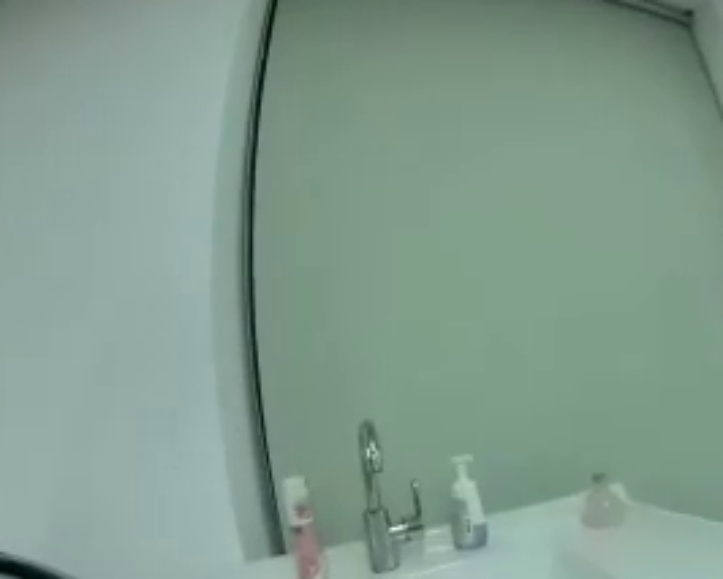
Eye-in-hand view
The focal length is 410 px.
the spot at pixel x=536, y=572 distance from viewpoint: 0.537 meters
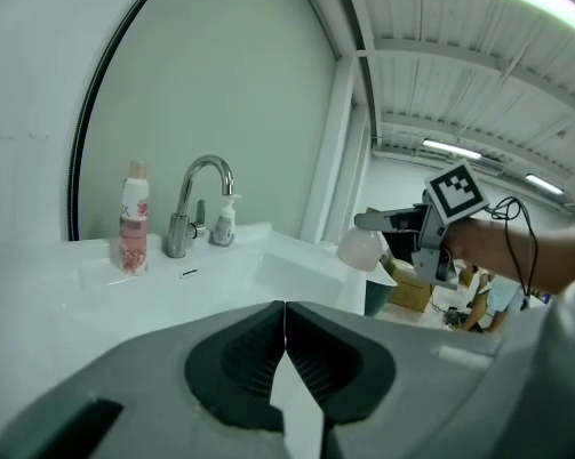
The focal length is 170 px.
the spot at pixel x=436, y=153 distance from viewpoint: 3.343 meters
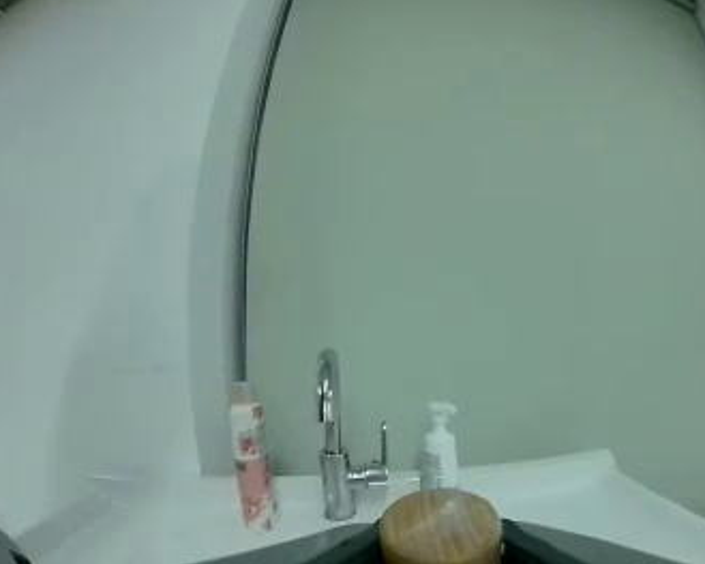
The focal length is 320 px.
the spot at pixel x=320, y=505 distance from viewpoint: 0.466 meters
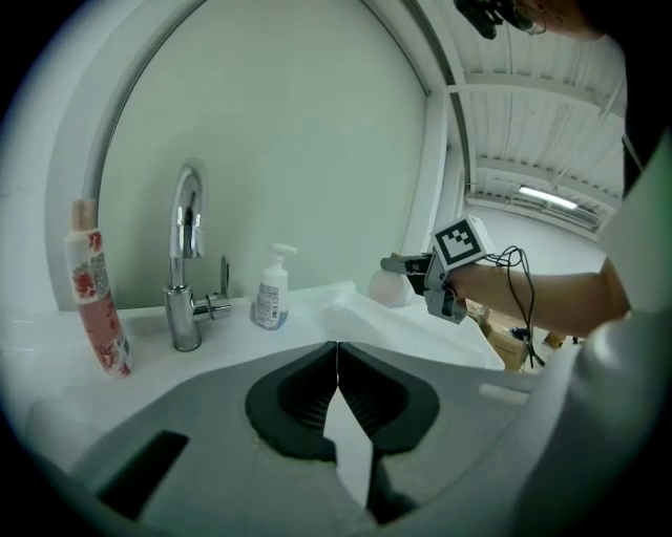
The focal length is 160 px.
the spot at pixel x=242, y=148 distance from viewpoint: 0.323 meters
